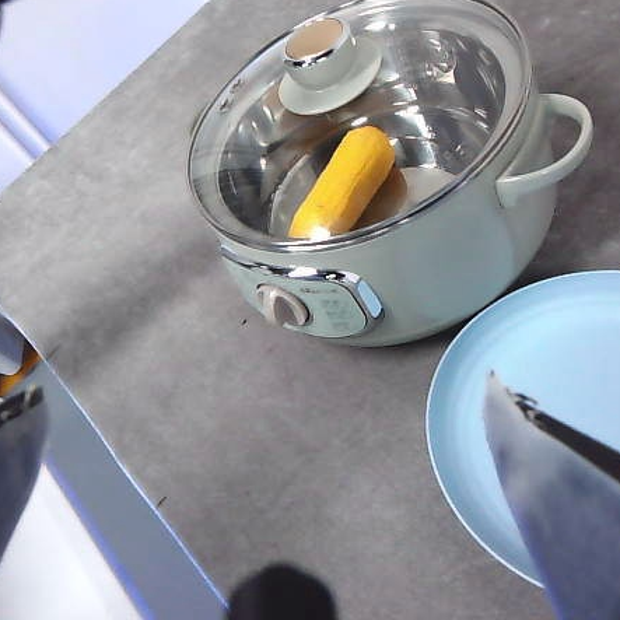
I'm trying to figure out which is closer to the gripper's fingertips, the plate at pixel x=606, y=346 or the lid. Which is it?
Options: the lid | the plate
the plate
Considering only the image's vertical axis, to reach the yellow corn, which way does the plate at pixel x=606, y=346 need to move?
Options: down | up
up
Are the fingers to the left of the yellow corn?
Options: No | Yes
Yes
